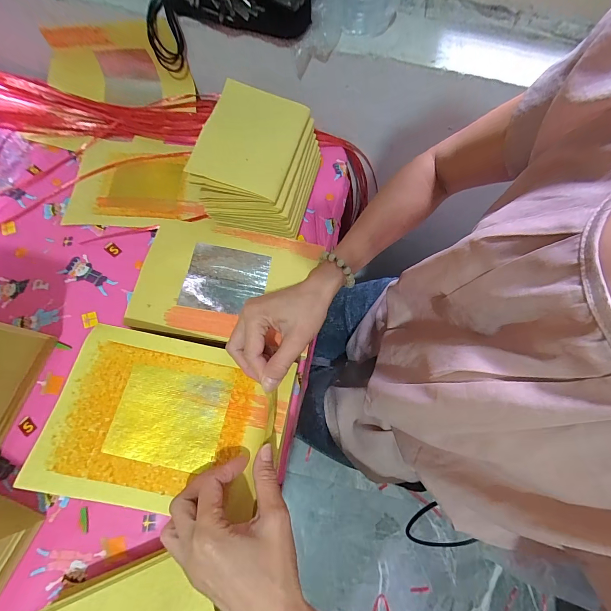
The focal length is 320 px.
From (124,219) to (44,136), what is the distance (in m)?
0.220

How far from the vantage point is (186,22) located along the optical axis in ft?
1.538

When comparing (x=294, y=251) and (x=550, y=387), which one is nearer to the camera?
(x=550, y=387)

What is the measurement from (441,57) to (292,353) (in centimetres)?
45.5

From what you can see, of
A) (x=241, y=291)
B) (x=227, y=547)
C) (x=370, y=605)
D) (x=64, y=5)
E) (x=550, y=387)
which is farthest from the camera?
(x=370, y=605)

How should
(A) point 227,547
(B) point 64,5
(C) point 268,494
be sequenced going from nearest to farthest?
(A) point 227,547 < (C) point 268,494 < (B) point 64,5

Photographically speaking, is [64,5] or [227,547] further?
[64,5]

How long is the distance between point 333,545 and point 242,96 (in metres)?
1.186

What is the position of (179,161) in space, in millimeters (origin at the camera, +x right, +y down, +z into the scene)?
(-207, -236, 525)

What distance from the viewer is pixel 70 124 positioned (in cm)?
53.7

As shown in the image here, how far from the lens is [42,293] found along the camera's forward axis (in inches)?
17.64

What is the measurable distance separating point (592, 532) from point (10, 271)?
26.18 inches

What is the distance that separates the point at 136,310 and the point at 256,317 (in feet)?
0.641

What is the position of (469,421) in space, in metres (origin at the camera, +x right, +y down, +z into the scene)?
(0.111, 0.078, 0.215)

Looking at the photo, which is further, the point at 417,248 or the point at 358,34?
the point at 417,248

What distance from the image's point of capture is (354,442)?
0.487 metres

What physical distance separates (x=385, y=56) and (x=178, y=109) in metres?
0.341

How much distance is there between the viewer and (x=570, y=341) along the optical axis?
0.543 ft

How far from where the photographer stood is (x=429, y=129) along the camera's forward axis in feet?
1.743

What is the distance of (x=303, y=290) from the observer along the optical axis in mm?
324

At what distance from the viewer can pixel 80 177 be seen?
20.21 inches

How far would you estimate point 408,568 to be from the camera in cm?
98.3

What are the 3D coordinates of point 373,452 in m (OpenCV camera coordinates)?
(0.098, 0.210, 0.456)
